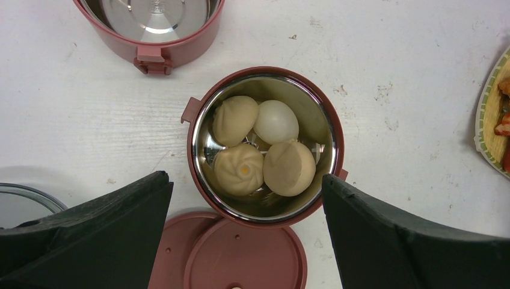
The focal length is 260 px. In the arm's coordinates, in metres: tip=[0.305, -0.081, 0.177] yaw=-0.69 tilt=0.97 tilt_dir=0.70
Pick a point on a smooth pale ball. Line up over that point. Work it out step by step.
Smooth pale ball: pixel (276, 126)
Spot straight below the gripper: (218, 170)
Error right in the image ~ 0.060 m
Error up in the image ~ 0.048 m
Image right, in the arm's axes = (cos(yaw), sin(yaw)) = (cos(-0.69), sin(-0.69)) = (0.771, -0.637)
Image up, in the arm's axes = (-sin(yaw), cos(yaw)) = (0.637, 0.771)
Move = error right * image right + error up * image up = 0.060 * (0.771, -0.637) + 0.048 * (0.637, 0.771) = (0.077, -0.001) m
New position = tip + move = (0.305, -0.081) + (0.077, -0.001) = (0.382, -0.082) m
Distance to move = sqrt(0.077**2 + (-0.001)**2) = 0.077 m
Lined up before the move (within 0.02 m)? 0.077 >= 0.02, so no
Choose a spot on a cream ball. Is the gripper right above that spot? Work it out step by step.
Cream ball: pixel (236, 114)
Spot straight below the gripper: (218, 170)
Error right in the image ~ 0.014 m
Error up in the image ~ 0.057 m
Image right, in the arm's axes = (cos(yaw), sin(yaw)) = (cos(-0.69), sin(-0.69)) = (0.771, -0.637)
Image up, in the arm's axes = (-sin(yaw), cos(yaw)) = (0.637, 0.771)
Move = error right * image right + error up * image up = 0.014 * (0.771, -0.637) + 0.057 * (0.637, 0.771) = (0.047, 0.035) m
New position = tip + move = (0.305, -0.081) + (0.047, 0.035) = (0.352, -0.046) m
Distance to move = sqrt(0.047**2 + 0.035**2) = 0.059 m
Lined up (within 0.02 m)? 0.059 >= 0.02, so no
